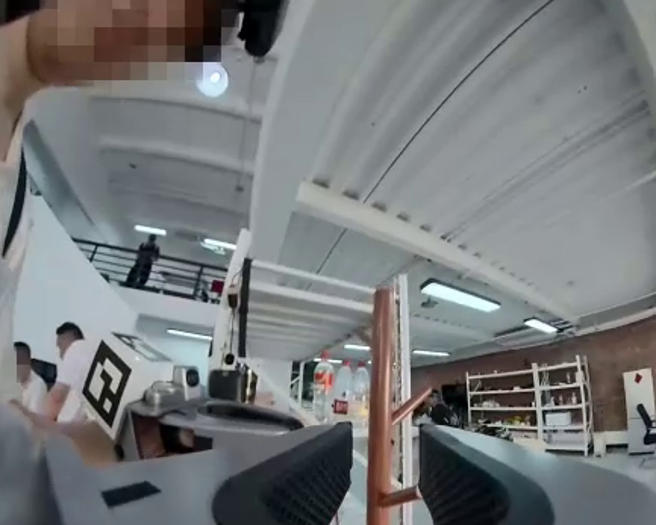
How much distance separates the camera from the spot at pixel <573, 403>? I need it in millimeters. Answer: 2167 mm.
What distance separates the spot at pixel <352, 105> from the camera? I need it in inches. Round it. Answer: 46 in.
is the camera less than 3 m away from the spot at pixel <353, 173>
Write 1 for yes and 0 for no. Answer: 1
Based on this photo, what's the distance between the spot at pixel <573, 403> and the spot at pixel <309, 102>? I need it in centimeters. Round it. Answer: 580 cm.
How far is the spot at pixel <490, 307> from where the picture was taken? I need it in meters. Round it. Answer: 2.28 m.
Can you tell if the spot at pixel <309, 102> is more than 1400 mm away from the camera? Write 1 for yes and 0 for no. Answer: 0
